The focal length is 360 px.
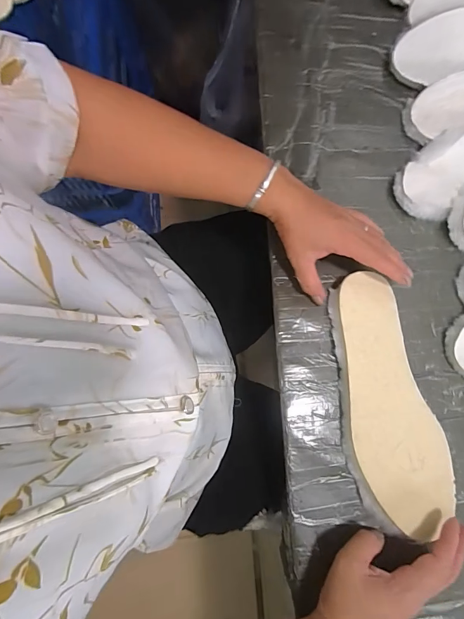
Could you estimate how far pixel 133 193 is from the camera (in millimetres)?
961

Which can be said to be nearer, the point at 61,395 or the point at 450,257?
the point at 61,395

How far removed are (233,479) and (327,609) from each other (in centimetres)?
31.8

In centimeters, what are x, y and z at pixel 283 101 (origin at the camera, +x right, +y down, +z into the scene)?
(6.7, -25.7, 43.7)

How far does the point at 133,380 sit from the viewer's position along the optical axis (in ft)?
0.799

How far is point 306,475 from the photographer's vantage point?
360 millimetres

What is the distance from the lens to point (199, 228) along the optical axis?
495mm

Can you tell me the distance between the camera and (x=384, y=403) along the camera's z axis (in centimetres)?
35.0

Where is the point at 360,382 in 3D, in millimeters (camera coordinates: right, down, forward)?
(135, 76, 356)

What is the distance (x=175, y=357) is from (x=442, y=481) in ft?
0.960

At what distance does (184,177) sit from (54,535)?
0.290m

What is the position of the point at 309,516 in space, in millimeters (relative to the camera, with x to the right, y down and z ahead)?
(80, 208, 350)

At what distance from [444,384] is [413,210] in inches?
8.04

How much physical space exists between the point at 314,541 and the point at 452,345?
0.826ft

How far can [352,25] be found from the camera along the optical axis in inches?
18.30

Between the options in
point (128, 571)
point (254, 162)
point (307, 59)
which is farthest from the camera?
point (128, 571)

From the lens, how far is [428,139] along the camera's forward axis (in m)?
0.428

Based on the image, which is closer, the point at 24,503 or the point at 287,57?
the point at 24,503

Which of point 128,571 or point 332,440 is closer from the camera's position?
point 332,440

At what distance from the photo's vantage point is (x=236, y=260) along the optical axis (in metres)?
0.503

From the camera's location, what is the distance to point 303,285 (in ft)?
1.240

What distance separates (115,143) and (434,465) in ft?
1.396

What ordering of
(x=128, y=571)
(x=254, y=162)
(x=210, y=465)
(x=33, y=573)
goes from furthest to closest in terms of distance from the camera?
(x=128, y=571) → (x=210, y=465) → (x=254, y=162) → (x=33, y=573)
